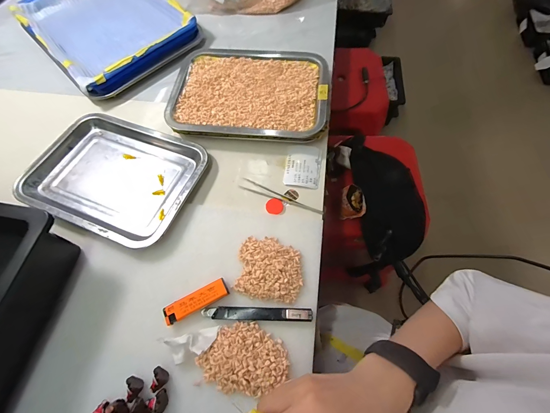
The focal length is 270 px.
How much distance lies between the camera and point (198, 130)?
425 millimetres

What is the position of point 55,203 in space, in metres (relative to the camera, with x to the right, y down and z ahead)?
(-0.326, -0.005, 0.395)

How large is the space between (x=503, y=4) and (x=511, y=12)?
63 mm

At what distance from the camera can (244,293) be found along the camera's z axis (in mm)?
336

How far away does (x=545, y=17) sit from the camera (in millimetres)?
1441

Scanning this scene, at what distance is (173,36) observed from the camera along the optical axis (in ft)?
1.669

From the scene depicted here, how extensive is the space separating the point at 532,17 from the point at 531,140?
2.205ft

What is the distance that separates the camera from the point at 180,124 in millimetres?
430

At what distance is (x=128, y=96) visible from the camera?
50.6cm

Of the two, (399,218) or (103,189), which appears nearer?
(103,189)

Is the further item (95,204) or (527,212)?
(527,212)

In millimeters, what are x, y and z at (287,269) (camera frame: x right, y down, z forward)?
(16, 80, 341)

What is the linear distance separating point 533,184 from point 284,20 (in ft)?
6.293

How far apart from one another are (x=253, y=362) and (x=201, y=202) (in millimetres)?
221

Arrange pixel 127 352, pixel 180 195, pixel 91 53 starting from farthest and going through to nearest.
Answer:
pixel 91 53 → pixel 180 195 → pixel 127 352

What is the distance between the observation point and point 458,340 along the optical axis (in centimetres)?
27.4

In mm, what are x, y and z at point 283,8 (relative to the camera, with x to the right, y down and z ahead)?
(19, -440, 592)

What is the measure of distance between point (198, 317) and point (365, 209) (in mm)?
434

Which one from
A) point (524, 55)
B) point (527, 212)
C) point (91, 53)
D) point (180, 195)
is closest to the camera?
point (180, 195)

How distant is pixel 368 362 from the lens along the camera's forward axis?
250 millimetres

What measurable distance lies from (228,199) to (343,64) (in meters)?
0.694

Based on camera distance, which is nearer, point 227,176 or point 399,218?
point 227,176

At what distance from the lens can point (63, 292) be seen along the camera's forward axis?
34.0 centimetres
